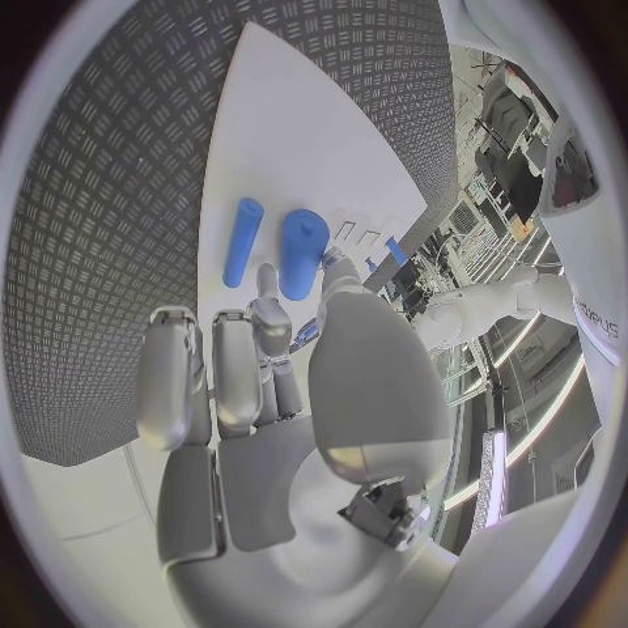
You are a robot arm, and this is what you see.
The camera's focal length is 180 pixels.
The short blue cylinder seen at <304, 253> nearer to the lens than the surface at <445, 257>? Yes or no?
yes
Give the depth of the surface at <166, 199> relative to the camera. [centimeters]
6 cm
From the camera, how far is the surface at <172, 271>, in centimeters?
10 cm
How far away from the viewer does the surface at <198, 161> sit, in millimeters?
63 mm
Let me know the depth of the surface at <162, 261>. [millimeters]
86 mm
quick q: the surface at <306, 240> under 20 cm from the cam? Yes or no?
yes
